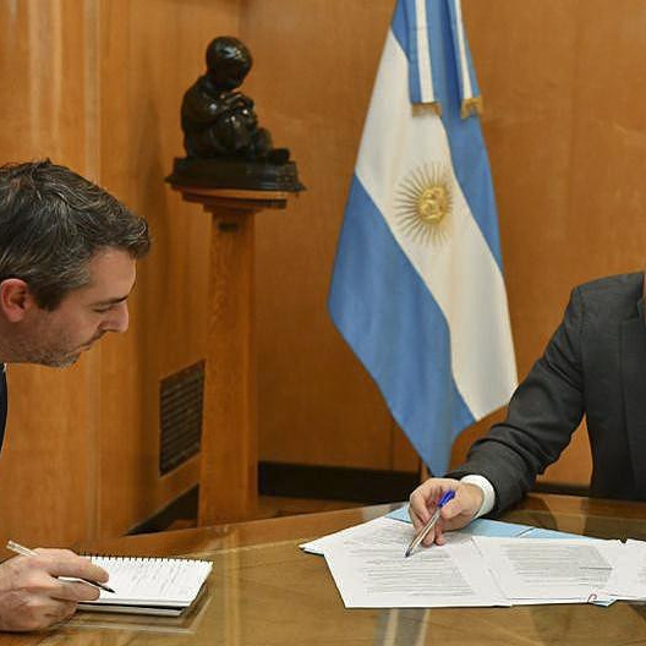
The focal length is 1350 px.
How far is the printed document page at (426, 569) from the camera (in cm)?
201.4
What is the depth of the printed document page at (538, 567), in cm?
206.4
